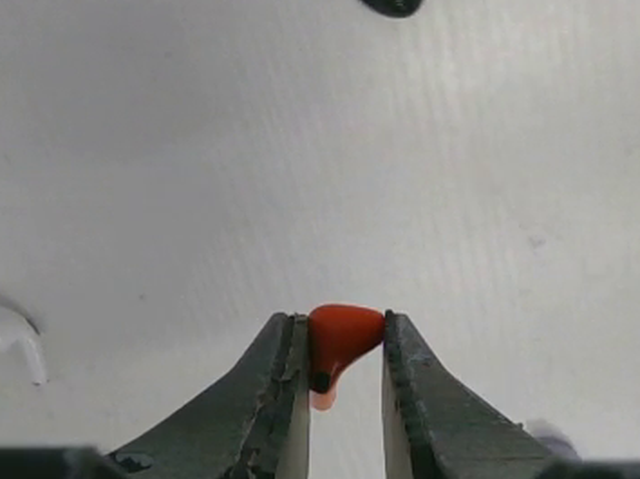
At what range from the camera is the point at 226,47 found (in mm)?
210

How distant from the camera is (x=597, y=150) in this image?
0.223m

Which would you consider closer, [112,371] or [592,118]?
[592,118]

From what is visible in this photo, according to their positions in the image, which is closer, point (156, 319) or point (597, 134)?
point (597, 134)

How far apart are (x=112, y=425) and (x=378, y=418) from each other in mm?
96

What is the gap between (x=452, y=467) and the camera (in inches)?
2.73

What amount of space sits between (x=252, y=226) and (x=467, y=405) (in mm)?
147

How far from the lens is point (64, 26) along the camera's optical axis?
0.208m

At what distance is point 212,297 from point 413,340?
0.422 ft

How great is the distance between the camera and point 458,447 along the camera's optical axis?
0.077 m

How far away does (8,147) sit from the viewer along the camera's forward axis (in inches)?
8.66

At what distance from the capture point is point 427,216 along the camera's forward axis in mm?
230

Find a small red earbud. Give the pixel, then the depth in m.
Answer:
(342, 337), 0.139 m

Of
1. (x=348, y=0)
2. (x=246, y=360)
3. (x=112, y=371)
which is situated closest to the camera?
(x=246, y=360)

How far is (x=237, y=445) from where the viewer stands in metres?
0.079

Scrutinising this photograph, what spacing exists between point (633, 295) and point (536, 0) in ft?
0.350

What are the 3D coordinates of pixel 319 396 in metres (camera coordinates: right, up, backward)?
(0.000, -0.032, -0.146)

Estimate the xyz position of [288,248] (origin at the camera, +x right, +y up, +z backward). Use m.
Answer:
(-0.010, -0.003, -0.233)
